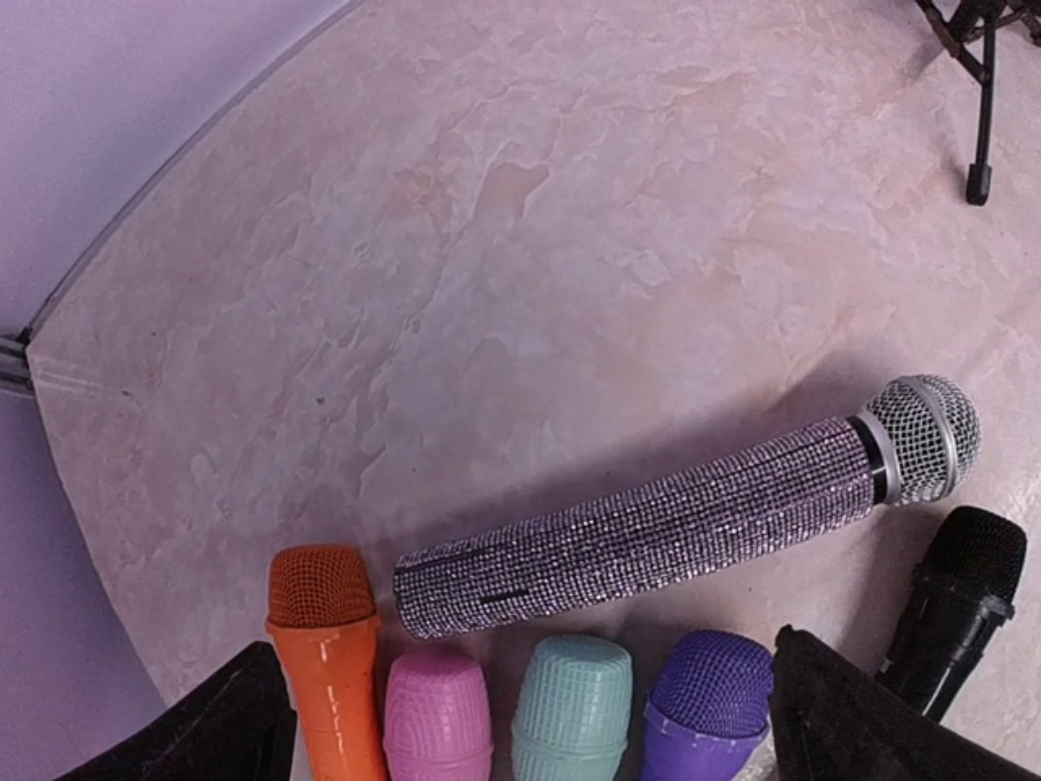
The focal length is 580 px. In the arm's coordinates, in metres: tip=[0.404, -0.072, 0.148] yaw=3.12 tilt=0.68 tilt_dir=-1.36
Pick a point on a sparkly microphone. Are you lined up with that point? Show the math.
Sparkly microphone: at (721, 513)
Spot straight below the gripper: (582, 592)
Offset right in the picture: about 0.049 m
Offset up in the picture: about 0.026 m
Picture right, in the arm's axes = (cos(yaw), sin(yaw)) = (cos(3.12), sin(3.12)) = (-1.000, 0.022)
Picture up, in the arm's axes = (-sin(yaw), cos(yaw)) = (-0.022, -1.000)
Move = offset right * picture right + offset up * picture up = 0.049 * (-1.000, 0.022) + 0.026 * (-0.022, -1.000) = (-0.050, -0.025) m
Goal = tip + move = (0.404, -0.072) + (-0.050, -0.025) = (0.354, -0.097) m
Length of the move = sqrt((-0.050)^2 + (-0.025)^2) = 0.056 m
Lined up (within 0.02 m)? 0.056 >= 0.02, so no
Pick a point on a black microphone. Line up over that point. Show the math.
Black microphone: at (966, 576)
Spot straight below the gripper: (582, 592)
Offset right in the picture: about 0.147 m
Offset up in the picture: about -0.008 m, after correcting for the viewing angle (in raw pixels, the point is above the landing spot)
Picture right, in the arm's axes = (cos(yaw), sin(yaw)) = (cos(3.12), sin(3.12)) = (-1.000, 0.022)
Picture up, in the arm's axes = (-sin(yaw), cos(yaw)) = (-0.022, -1.000)
Move = offset right * picture right + offset up * picture up = 0.147 * (-1.000, 0.022) + (-0.008) * (-0.022, -1.000) = (-0.147, 0.011) m
Goal = tip + move = (0.404, -0.072) + (-0.147, 0.011) = (0.257, -0.061) m
Length of the move = sqrt((-0.147)^2 + 0.011^2) = 0.147 m
Lined up before the move (within 0.02 m)? 0.147 >= 0.02, so no
